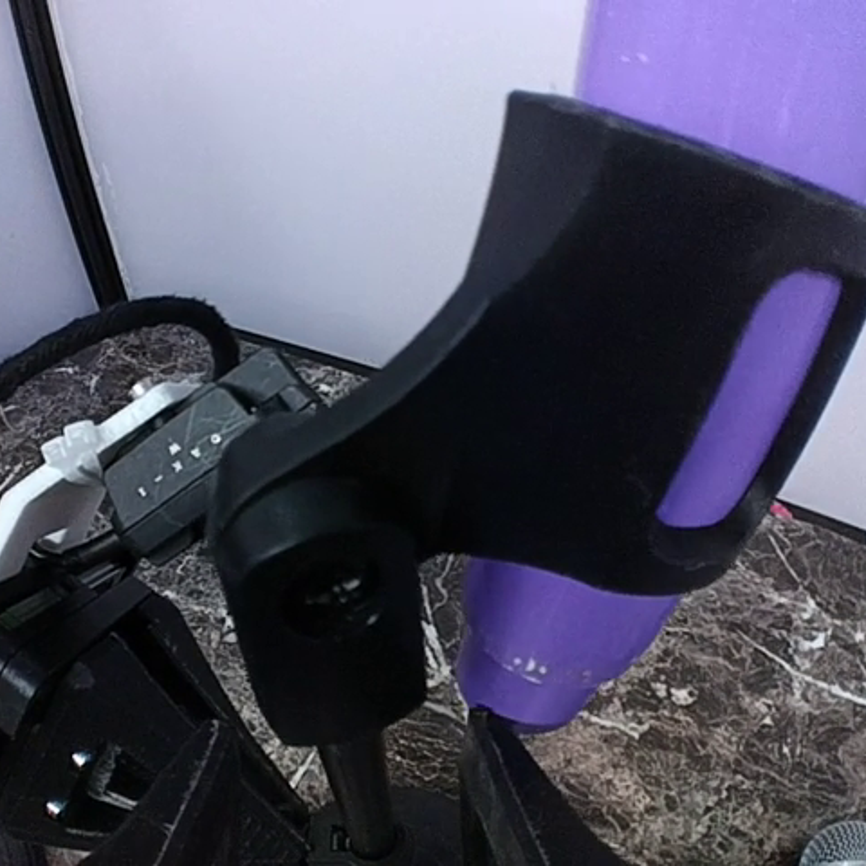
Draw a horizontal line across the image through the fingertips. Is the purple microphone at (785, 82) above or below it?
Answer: above
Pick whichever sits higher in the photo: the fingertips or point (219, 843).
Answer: the fingertips
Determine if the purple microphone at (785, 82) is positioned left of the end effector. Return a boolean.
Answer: false
